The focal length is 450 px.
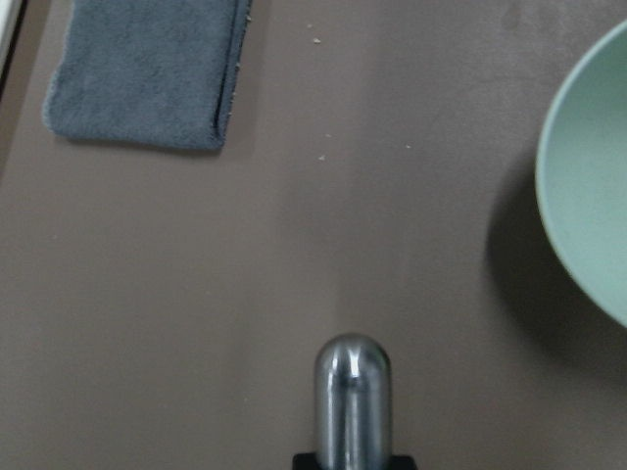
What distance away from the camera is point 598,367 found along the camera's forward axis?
0.210 metres

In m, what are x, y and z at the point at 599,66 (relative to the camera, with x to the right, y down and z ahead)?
(0.108, -0.064, 0.172)

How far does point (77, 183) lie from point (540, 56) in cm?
28.0

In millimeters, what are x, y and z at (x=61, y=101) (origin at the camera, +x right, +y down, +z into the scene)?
(-159, -83, 283)

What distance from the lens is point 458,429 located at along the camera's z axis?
0.732ft

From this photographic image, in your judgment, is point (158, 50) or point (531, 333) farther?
point (158, 50)

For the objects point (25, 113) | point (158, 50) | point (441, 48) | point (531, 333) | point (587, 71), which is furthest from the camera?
point (25, 113)

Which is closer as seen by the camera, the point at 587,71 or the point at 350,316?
the point at 587,71

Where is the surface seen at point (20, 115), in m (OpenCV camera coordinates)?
(-0.203, -0.082, 0.311)

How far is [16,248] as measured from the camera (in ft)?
0.994

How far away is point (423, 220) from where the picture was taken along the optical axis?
0.771ft

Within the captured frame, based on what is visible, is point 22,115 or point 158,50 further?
point 22,115

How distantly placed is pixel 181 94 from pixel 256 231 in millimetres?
92

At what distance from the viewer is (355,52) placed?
0.826 ft

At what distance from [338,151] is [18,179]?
22.2 centimetres

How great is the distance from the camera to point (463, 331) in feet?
0.741

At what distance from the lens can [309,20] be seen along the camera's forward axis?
26.0cm

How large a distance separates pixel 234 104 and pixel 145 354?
0.159 meters

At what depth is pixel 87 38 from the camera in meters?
0.288

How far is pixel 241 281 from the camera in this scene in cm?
25.9

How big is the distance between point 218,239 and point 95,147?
108 millimetres

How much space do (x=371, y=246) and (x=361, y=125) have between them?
66 mm

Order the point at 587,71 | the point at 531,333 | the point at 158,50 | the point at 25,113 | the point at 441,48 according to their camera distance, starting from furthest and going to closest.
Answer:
the point at 25,113
the point at 158,50
the point at 441,48
the point at 531,333
the point at 587,71
